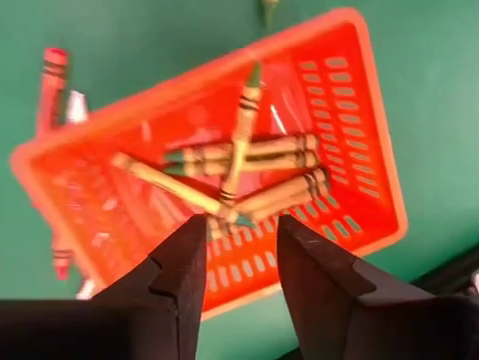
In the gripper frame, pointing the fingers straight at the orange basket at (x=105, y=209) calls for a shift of 2.8 inches to the left and 0.9 inches down.
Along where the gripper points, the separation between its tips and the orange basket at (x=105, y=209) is 2.5 inches.
